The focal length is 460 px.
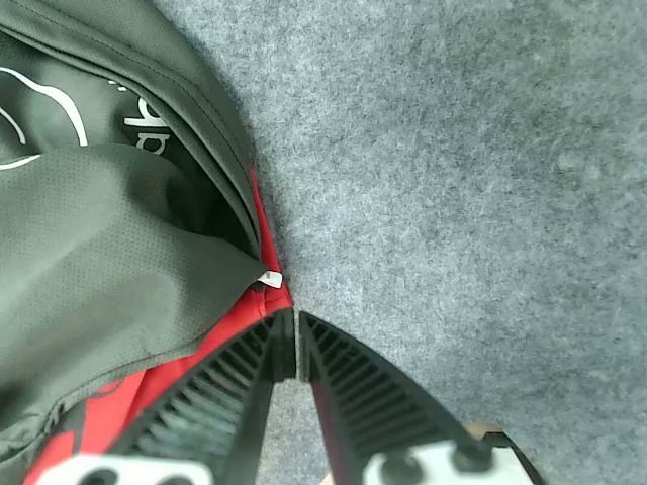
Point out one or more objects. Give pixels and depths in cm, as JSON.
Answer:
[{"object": "black shirt", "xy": [111, 231], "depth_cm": 15.1}, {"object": "red shirt", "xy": [153, 383], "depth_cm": 16.5}]

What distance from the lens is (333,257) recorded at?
0.743 ft

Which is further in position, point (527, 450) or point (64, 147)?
point (527, 450)

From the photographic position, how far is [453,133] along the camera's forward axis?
0.690 feet

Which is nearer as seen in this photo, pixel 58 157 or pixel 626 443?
pixel 58 157

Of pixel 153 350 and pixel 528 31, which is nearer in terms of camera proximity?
pixel 153 350

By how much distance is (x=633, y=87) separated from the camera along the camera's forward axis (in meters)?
0.200

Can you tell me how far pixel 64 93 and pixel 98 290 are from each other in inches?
3.31

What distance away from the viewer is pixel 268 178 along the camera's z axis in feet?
0.723

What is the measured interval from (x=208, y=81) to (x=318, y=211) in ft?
0.251

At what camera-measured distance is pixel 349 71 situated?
20.7 cm

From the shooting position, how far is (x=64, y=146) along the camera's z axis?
0.169m

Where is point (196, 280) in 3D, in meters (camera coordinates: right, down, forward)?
(-0.045, 0.013, 0.163)

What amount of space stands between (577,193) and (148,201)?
0.187 meters

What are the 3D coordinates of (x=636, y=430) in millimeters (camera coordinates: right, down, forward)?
(164, 97, 236)

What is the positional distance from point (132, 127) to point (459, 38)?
0.143 meters

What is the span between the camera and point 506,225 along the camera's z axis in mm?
218

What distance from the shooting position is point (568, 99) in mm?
203
